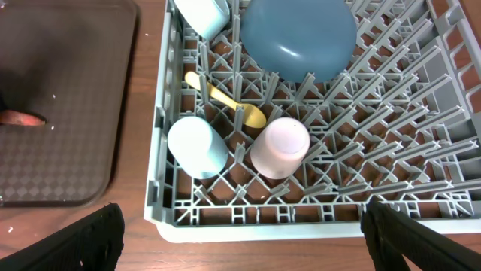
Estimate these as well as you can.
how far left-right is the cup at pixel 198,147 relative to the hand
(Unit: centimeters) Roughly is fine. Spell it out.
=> left: five centimetres
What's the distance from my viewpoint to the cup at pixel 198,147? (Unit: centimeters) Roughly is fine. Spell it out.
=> twenty-nine centimetres
